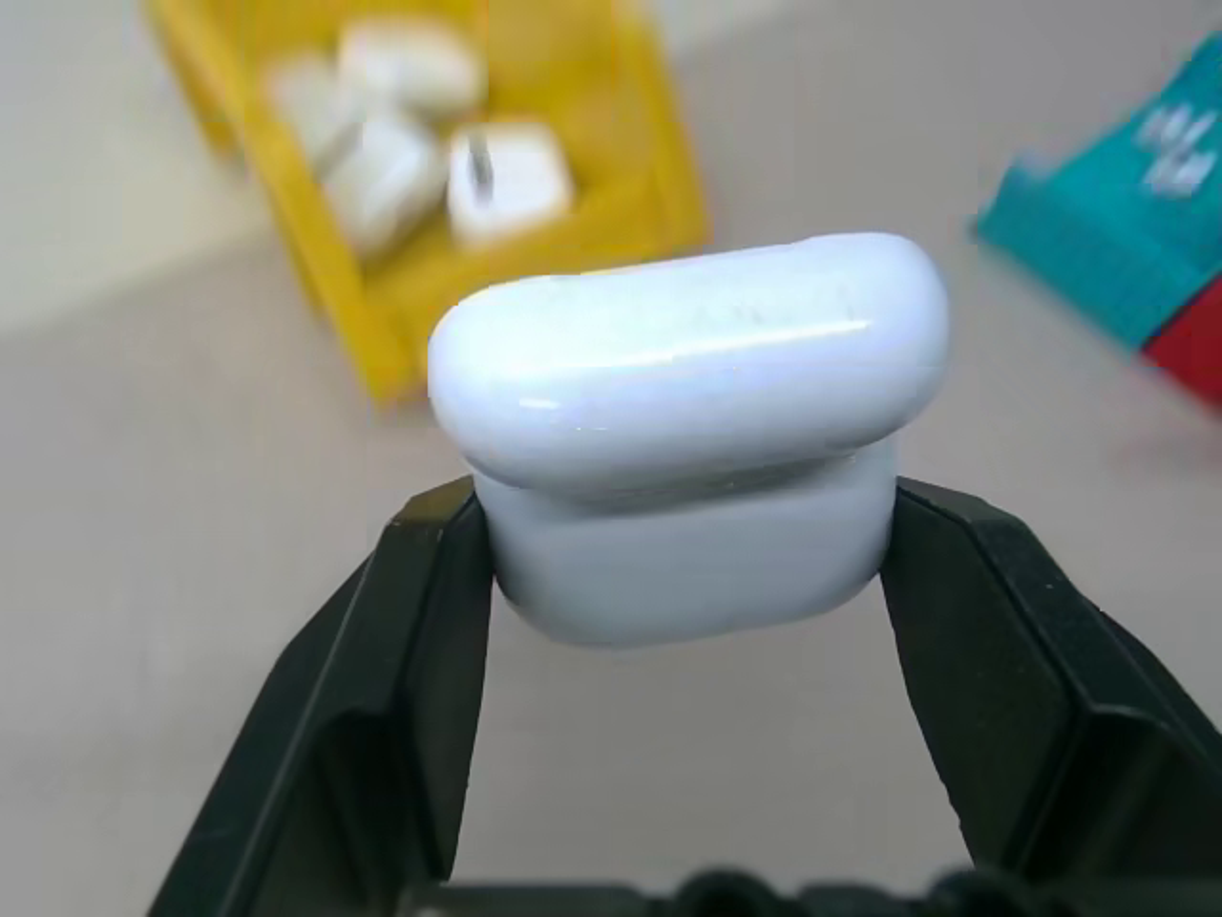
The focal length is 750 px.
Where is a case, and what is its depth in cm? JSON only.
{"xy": [688, 430], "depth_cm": 7.0}
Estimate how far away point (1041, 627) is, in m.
0.065
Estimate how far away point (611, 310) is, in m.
0.072
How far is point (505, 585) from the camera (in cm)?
9.2
